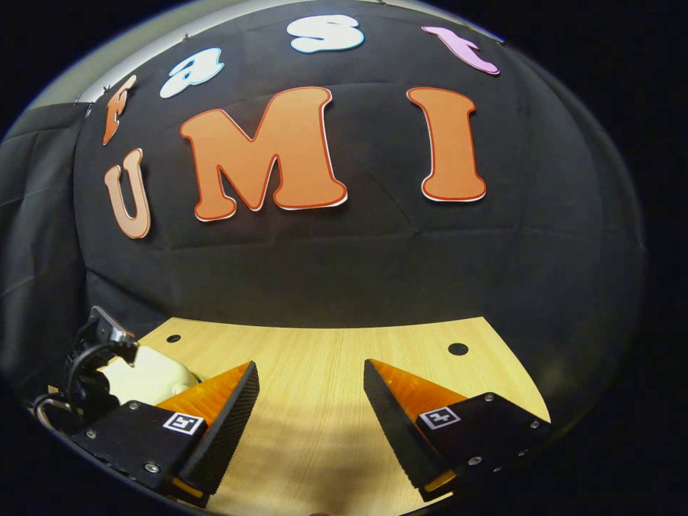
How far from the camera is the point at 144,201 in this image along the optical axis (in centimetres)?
44.4

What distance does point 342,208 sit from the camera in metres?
0.463

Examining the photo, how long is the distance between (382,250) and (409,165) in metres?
0.209

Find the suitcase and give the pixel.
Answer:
(152, 373)

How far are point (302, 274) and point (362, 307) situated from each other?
180 mm

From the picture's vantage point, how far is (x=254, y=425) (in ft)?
0.982

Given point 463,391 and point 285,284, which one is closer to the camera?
point 463,391

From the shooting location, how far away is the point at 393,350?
1.732ft

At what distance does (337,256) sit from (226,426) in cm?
45.6

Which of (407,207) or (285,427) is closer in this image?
(285,427)

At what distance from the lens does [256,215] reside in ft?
1.529

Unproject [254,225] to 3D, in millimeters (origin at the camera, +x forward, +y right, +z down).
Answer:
(476, -189, -83)

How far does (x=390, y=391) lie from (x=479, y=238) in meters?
0.508

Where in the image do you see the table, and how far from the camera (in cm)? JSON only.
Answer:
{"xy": [317, 445], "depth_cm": 26.8}

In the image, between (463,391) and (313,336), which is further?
(313,336)

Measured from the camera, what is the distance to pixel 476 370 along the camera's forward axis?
1.388ft

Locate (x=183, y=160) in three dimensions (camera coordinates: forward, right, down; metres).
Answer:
(0.410, -0.349, -0.273)

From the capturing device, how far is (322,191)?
1.457 ft

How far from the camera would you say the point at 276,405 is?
14.13 inches
